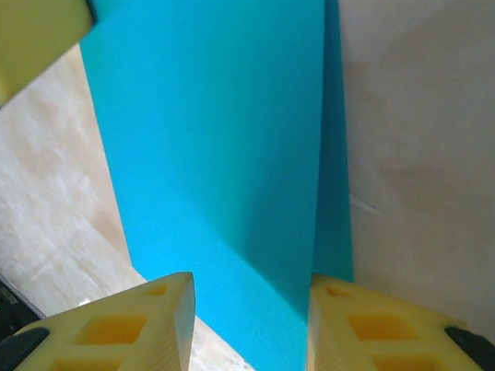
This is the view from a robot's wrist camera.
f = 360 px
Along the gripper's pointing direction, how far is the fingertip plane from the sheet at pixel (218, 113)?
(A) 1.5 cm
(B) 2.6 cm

(B)

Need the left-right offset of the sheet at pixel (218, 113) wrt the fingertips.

0.8 cm left

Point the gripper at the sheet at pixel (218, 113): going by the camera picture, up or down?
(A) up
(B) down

(A)

